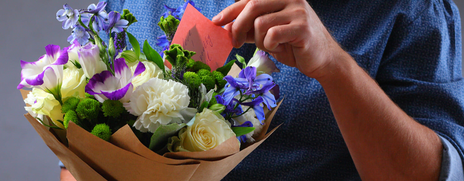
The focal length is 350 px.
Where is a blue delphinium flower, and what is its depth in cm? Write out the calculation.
Position in the image: (247, 84)
Endpoints: (225, 88), (272, 80)
Span in the image = sqrt((272 - 225)^2 + (88 - 80)^2) = 48 px
Physical span: about 5.6 cm
Distance from the camera = focal length * physical span / span in the image = 350 * 5.6 / 48 = 40.8 cm
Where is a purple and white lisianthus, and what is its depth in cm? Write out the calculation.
Position in the image: (114, 82)
Endpoints: (90, 94), (144, 67)
Span in the image = sqrt((144 - 90)^2 + (94 - 67)^2) = 60 px
Physical span: about 6.5 cm
Distance from the camera = focal length * physical span / span in the image = 350 * 6.5 / 60 = 37.9 cm
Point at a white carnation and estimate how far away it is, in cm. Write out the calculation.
Position in the image: (159, 104)
Endpoints: (127, 110), (190, 98)
Span in the image = sqrt((190 - 127)^2 + (110 - 98)^2) = 64 px
Physical span: about 6.8 cm
Distance from the camera = focal length * physical span / span in the image = 350 * 6.8 / 64 = 37.2 cm
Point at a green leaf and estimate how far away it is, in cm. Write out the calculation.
Position in the image: (164, 135)
Endpoints: (148, 147), (184, 123)
Span in the image = sqrt((184 - 148)^2 + (147 - 123)^2) = 43 px
Physical span: about 4.7 cm
Distance from the camera = focal length * physical span / span in the image = 350 * 4.7 / 43 = 38.3 cm
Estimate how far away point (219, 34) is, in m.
0.501
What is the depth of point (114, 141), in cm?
36.6
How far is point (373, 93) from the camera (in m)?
0.617
